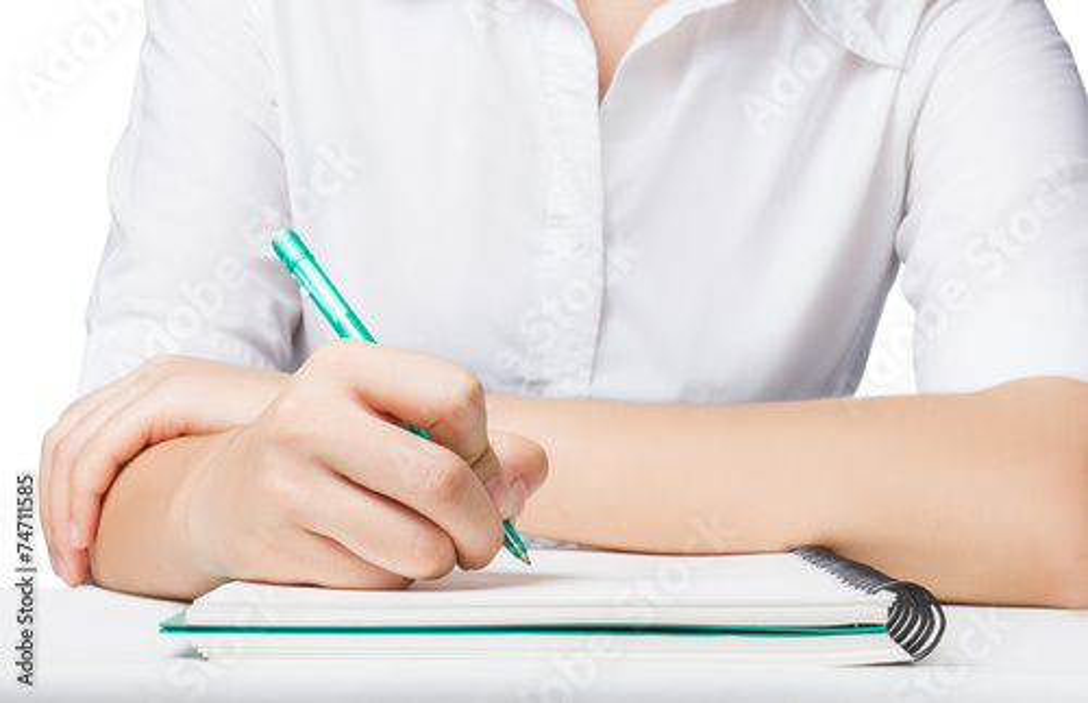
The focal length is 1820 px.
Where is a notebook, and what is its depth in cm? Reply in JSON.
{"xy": [586, 612], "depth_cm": 53.3}
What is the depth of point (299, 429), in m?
0.58
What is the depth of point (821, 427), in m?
0.73
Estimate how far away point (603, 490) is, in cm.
71.7
